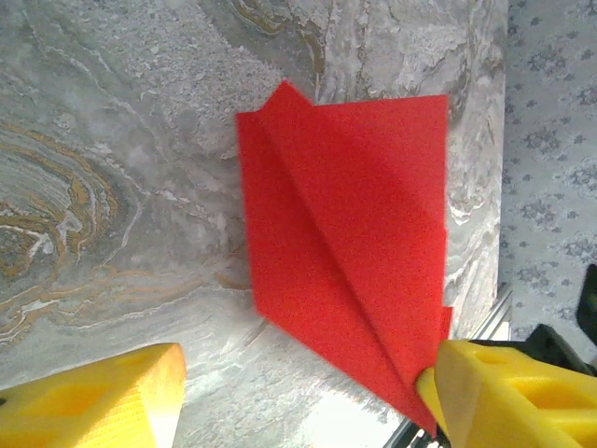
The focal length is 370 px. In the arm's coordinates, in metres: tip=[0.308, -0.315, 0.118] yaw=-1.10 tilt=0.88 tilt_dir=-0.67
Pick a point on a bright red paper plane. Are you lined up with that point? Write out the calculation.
Bright red paper plane: pixel (345, 179)
Spot straight below the gripper: (138, 286)
Gap right in the picture ≈ 0.066 m
Gap up in the picture ≈ 0.046 m
Picture right, in the arm's axes = (cos(yaw), sin(yaw)) = (cos(-1.10), sin(-1.10)) = (0.454, -0.891)
Picture up, in the arm's axes = (-sin(yaw), cos(yaw)) = (0.891, 0.454)
Move = gap right × picture right + gap up × picture up = 0.066 × (0.454, -0.891) + 0.046 × (0.891, 0.454) = (0.071, -0.038) m
New position = tip + move = (0.308, -0.315) + (0.071, -0.038) = (0.379, -0.353) m
Distance to move = √(0.071² + (-0.038)²) = 0.081 m
Lined up (within 0.02 m)? 0.081 ≥ 0.02, so no
